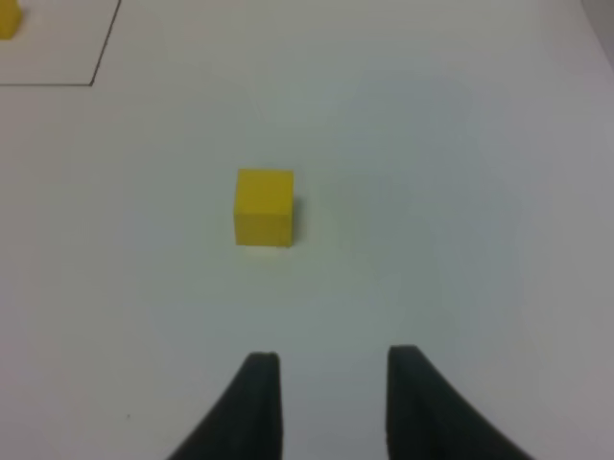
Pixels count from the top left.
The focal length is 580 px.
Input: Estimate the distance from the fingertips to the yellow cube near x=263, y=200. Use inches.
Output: 11.1 in.
